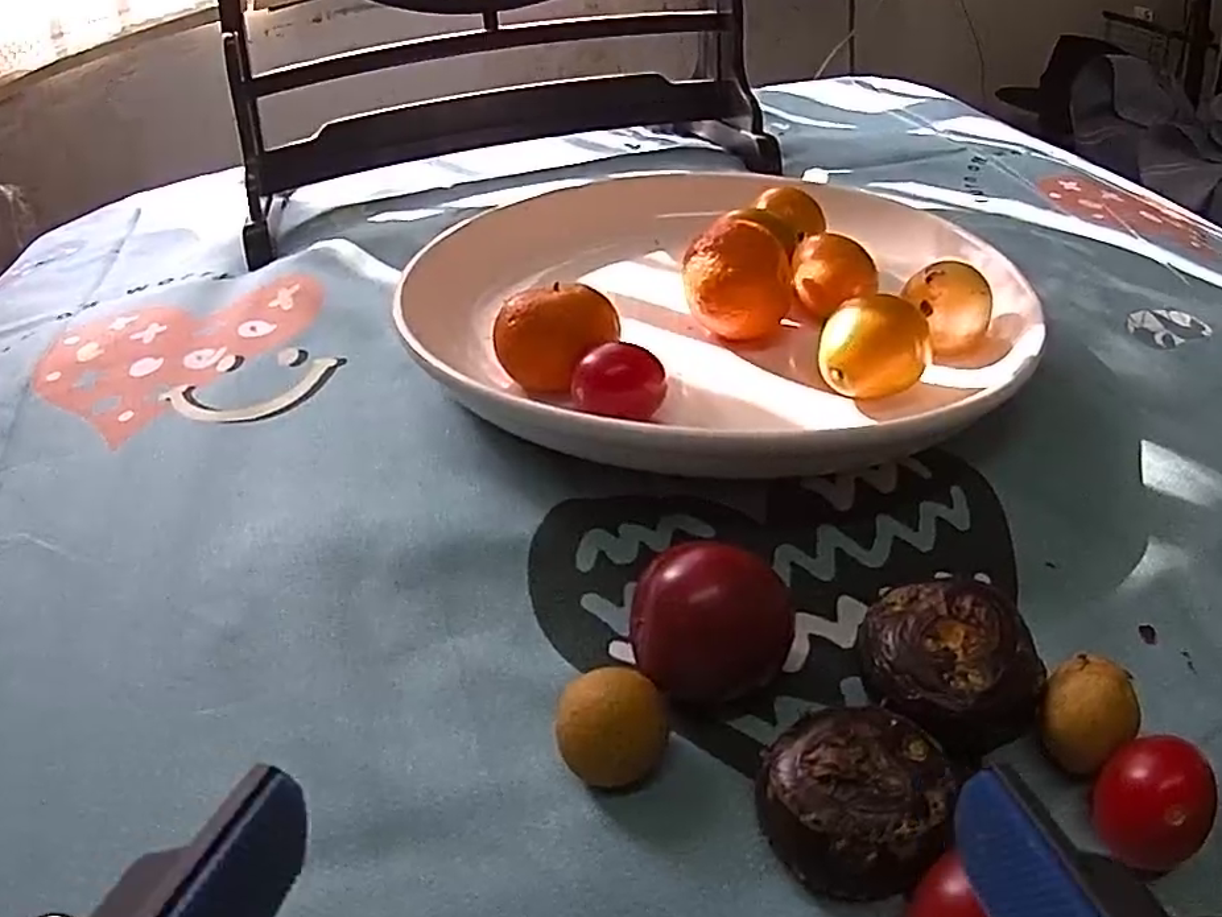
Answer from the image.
The dark red tomato seen at (711, 622) is staying where it is; to get the white oval plate seen at (756, 395) there, must it go farther from the camera or closer to it? closer
Suppose the fingers open to 2.5cm. Is the dark red tomato seen at (711, 622) too wide to slip between them? True or false? true
Camera directions only: what left/right, up/down and forward/back move takes the white oval plate seen at (756, 395) to the large orange seen at (544, 330)? left by 7.4cm, then up by 1.9cm, then back by 1.6cm
